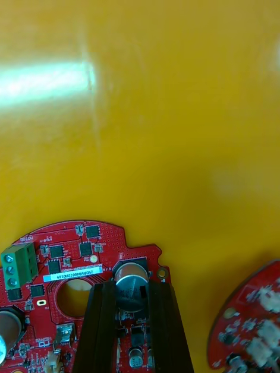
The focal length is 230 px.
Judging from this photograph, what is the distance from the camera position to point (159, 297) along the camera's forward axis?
0.310ft

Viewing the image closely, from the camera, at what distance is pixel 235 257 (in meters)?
0.120

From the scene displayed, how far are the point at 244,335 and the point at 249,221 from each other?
0.055 metres

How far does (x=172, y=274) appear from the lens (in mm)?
119

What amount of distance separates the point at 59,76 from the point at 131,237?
0.079 m

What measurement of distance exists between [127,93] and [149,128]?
0.059ft

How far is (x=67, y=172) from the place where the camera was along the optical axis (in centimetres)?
10.4

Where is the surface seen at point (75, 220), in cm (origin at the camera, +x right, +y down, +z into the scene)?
(-3.0, 1.5, 10.7)

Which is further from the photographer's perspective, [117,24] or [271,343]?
[271,343]

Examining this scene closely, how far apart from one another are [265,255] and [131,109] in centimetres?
9.9

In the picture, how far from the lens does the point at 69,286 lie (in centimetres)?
11.4

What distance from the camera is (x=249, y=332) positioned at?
116 millimetres

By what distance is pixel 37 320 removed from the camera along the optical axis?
0.360ft

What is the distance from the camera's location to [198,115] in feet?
0.343

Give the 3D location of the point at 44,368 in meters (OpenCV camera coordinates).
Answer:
(-0.045, 0.085, 0.110)
